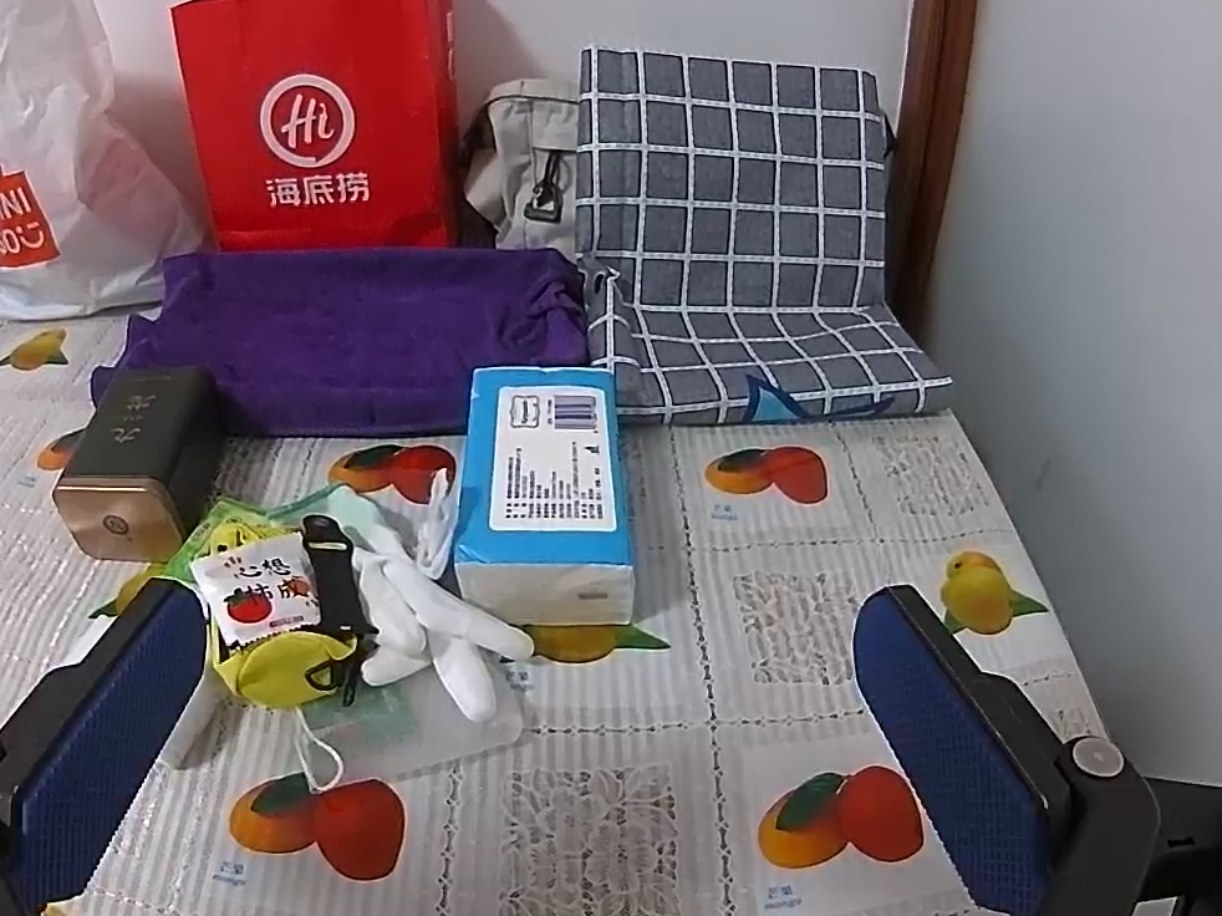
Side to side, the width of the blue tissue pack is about 3 inches.
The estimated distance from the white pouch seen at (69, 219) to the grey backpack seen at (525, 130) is 16 inches.
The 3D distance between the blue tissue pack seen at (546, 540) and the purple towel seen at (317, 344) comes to 12 inches.
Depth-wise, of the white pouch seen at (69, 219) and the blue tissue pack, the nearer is the blue tissue pack.
